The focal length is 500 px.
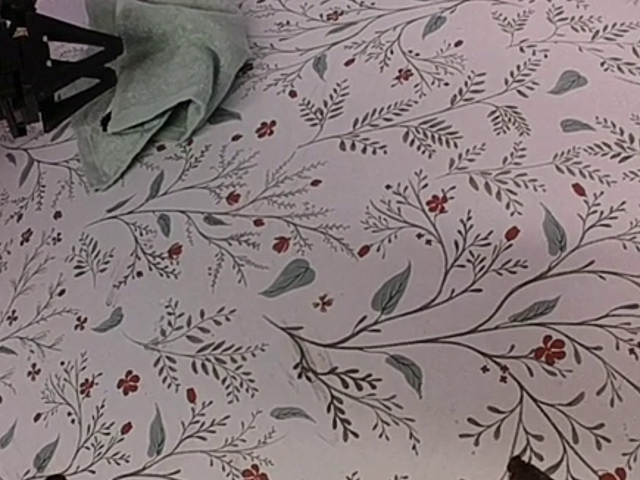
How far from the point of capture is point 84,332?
1.046 ft

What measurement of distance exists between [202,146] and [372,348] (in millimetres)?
208

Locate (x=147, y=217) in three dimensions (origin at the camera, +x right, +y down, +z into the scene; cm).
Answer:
(-12.6, -1.7, 35.3)

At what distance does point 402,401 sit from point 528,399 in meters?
0.06

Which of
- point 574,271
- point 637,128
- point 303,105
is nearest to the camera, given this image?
point 574,271

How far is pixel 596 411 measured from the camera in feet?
0.68

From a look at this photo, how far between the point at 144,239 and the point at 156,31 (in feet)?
0.60

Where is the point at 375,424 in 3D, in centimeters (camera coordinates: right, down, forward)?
(2.8, 9.1, 23.6)

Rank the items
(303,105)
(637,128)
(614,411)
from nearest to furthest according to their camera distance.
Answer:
1. (614,411)
2. (637,128)
3. (303,105)

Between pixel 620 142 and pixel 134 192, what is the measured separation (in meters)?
0.35

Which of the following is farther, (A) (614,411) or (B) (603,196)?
(B) (603,196)

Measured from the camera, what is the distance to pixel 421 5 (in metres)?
0.38

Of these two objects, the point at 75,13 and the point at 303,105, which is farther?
the point at 75,13

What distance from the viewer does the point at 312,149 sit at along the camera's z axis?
0.34m

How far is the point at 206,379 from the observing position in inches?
10.82

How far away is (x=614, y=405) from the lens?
0.669 ft

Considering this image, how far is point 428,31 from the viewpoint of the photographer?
0.36 meters

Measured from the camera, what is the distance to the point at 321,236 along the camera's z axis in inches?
11.79

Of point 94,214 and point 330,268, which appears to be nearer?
point 330,268

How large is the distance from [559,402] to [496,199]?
0.390 ft

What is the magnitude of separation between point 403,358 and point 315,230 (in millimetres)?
97

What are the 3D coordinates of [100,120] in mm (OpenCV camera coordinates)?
(-206, -115, 434)

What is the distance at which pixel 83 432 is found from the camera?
28.0 centimetres
